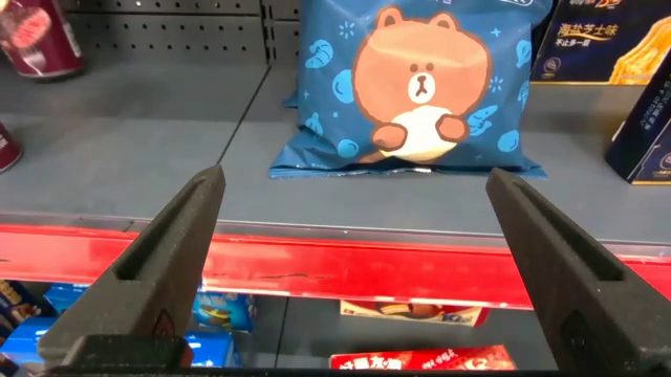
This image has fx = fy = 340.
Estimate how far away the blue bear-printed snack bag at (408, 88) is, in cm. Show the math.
Real span ≈ 16.5 cm
Edge pixels: (299, 88), (528, 88)
Span in pixels = 528 - 299 = 229 px
Depth = focal length · real span / span in pixels = 340 · 16.5 / 229 = 24.5 cm
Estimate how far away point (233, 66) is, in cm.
44.7
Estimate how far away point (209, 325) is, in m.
0.597
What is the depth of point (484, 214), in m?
0.241
